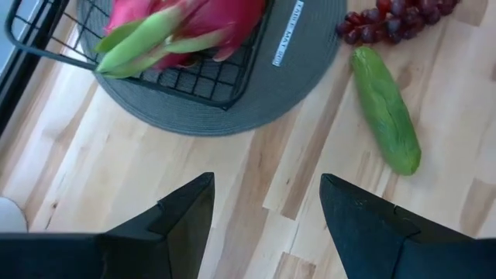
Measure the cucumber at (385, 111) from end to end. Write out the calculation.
Actual size ~ 16.1 cm
Edge pixels: (359, 48), (412, 174)
Size in the image = sqrt((412 - 359)**2 + (174 - 48)**2) = 137 px
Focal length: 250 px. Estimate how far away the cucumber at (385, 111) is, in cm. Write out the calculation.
Distance from the camera = focal length * actual size / size in the image = 250 * 16.1 / 137 = 29.4 cm
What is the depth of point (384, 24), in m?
0.305
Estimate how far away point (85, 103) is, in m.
0.336
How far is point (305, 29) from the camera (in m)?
0.331
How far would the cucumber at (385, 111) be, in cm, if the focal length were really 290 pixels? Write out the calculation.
Distance from the camera = focal length * actual size / size in the image = 290 * 16.1 / 137 = 34.1 cm
